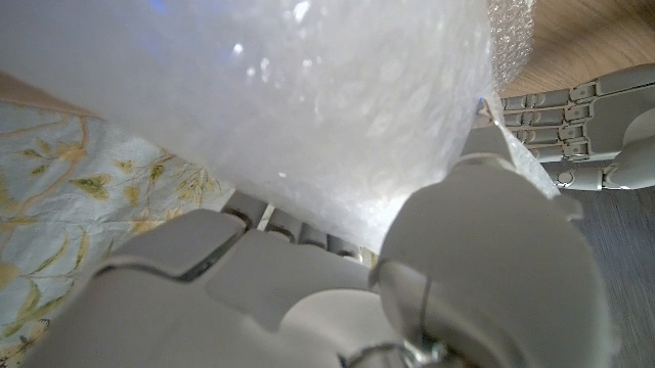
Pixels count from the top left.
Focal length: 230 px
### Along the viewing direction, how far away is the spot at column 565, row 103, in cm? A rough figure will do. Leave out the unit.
27

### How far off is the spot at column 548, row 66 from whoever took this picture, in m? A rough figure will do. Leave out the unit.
0.33

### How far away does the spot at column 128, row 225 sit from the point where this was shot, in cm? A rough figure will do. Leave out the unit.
42

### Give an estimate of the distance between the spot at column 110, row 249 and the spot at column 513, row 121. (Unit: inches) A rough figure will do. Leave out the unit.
26

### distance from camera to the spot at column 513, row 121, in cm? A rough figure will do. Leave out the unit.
30

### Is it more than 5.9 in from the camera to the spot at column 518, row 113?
Yes

